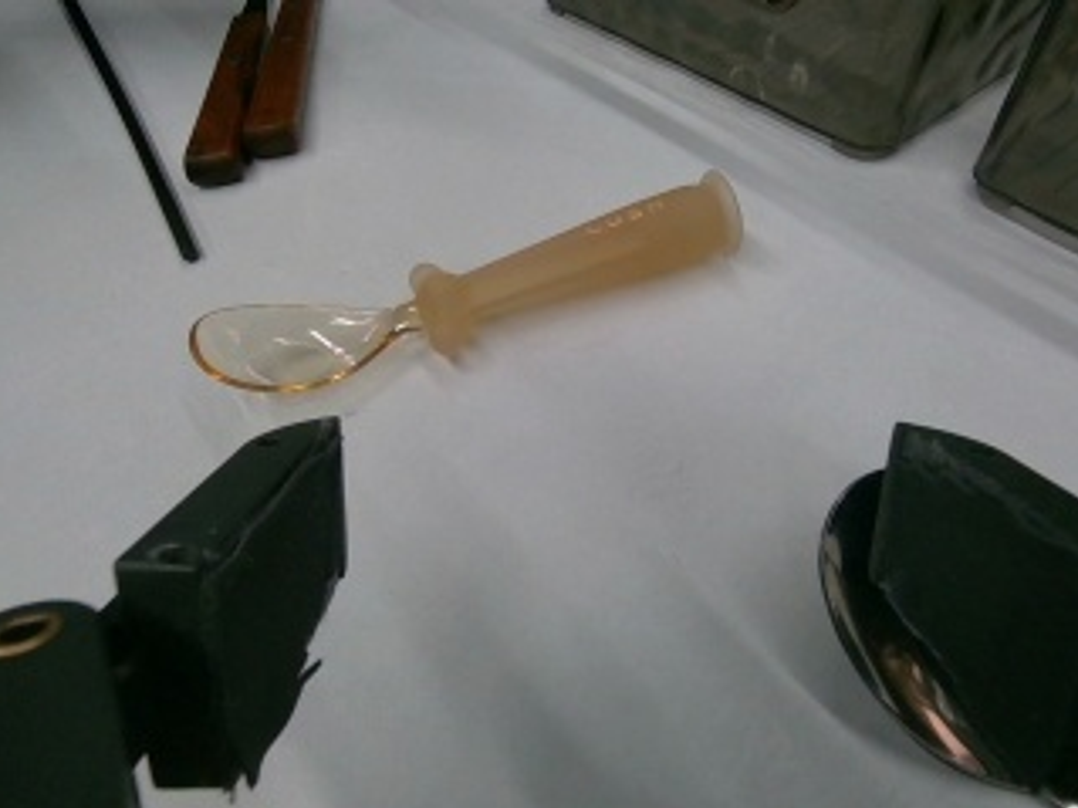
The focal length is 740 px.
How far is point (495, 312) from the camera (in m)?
0.174
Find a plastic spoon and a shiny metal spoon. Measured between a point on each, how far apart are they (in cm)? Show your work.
Plastic spoon: pixel (272, 346), depth ≈ 18.0 cm
Shiny metal spoon: pixel (887, 654), depth ≈ 10.6 cm
Difference in the image plane ≈ 12.6 cm
Depth difference = 18.0 - 10.6 = 7.4 cm
Distance = √(difference in the image plane² + depth difference²) = √(12.6² + 7.4²) = 14.6 cm
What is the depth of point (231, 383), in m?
0.170
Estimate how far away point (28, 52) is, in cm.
29.5
